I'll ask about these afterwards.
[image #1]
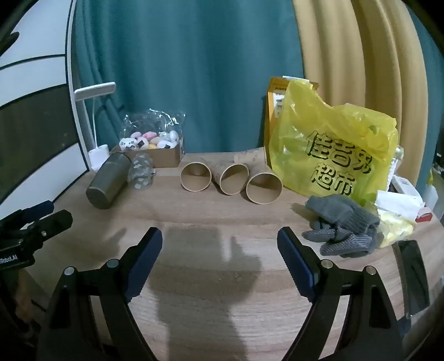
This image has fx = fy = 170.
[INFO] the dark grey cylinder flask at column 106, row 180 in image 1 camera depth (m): 0.338
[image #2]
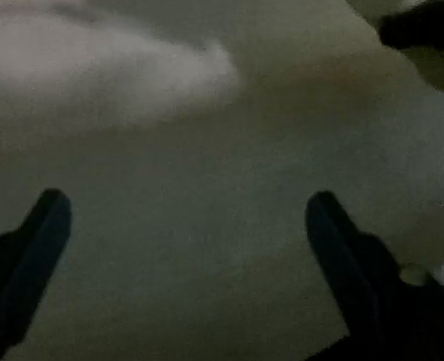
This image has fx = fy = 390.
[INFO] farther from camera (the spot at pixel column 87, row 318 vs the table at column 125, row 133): table at column 125, row 133
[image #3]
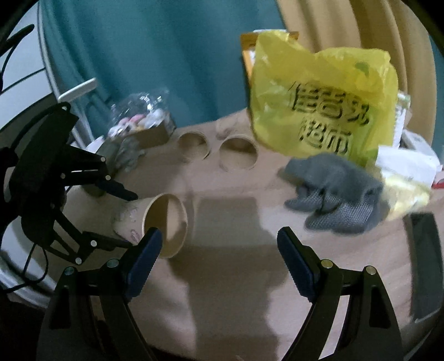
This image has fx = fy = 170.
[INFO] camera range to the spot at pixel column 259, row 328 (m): 0.131
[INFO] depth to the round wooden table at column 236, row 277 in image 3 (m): 0.181
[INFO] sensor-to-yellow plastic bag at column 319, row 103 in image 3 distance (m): 0.244
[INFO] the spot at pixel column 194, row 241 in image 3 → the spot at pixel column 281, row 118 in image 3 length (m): 0.278
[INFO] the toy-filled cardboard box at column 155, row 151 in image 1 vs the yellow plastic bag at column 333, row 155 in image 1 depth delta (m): 0.164
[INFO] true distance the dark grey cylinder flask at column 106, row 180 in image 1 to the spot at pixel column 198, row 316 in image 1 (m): 0.342
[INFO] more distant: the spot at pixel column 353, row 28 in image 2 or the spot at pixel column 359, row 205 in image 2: spot at pixel column 353, row 28 in image 2
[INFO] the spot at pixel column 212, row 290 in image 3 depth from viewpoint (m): 0.174
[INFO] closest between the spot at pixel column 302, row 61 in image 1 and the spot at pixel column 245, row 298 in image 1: spot at pixel column 245, row 298 in image 1
